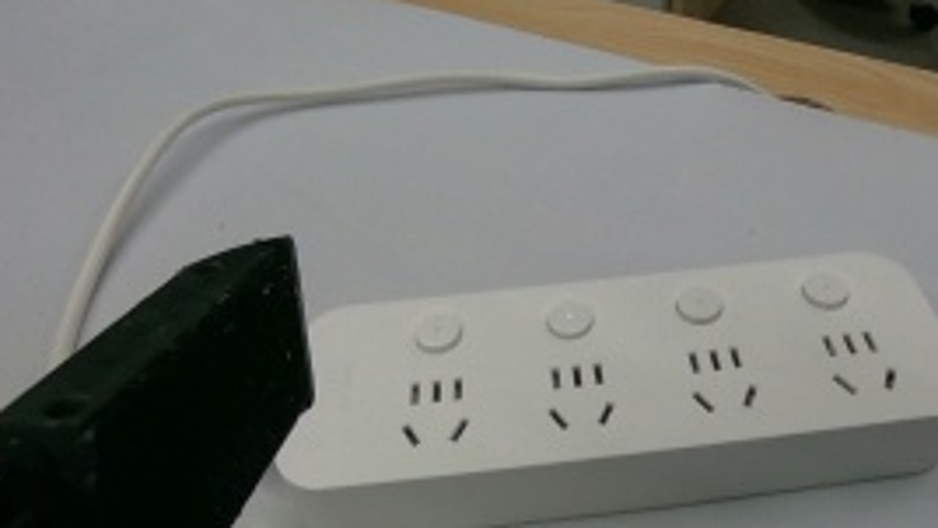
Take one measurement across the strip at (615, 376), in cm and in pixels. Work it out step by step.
Actual span ≈ 7.2 cm
Edge pixels: (605, 281), (630, 507)
Apparent span = √((630 − 605)² + (507 − 281)²) = 227 px
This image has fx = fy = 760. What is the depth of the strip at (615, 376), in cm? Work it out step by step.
Depth = focal length × actual span ÷ apparent span = 760 × 7.2 ÷ 227 = 24.1 cm
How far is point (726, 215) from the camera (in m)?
0.331
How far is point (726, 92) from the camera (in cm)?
40.5
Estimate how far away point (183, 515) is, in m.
0.067
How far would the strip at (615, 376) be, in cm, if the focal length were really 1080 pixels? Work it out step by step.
Depth = focal length × actual span ÷ apparent span = 1080 × 7.2 ÷ 227 = 34.3 cm
